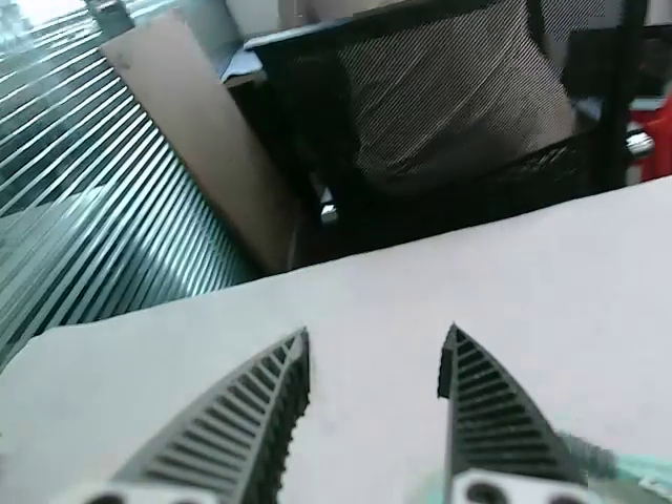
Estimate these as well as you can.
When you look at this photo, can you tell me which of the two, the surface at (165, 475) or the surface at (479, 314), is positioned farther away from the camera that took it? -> surface at (479, 314)
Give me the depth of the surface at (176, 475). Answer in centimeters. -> 8.4
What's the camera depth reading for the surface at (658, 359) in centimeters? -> 29.2
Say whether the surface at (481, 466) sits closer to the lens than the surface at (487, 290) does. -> Yes.
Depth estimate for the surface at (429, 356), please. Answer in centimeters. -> 33.9
